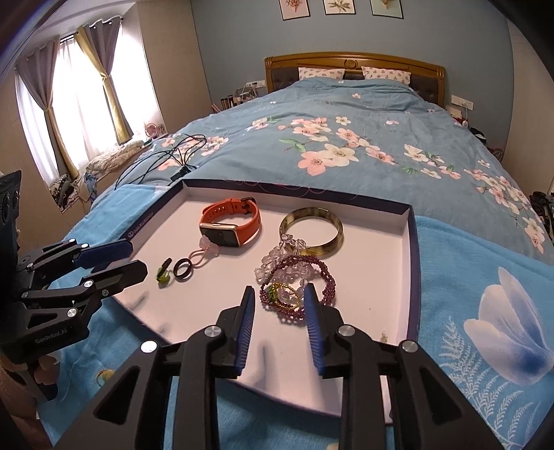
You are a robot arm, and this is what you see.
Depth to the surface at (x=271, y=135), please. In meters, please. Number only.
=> 0.535
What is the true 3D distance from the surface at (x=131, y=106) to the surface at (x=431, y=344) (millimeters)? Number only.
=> 2849
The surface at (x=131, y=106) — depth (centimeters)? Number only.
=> 164.0
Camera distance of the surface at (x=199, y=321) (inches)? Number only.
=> 6.2
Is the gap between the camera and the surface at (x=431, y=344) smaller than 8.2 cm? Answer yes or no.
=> No.
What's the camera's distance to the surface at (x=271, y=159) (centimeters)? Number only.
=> 45.7
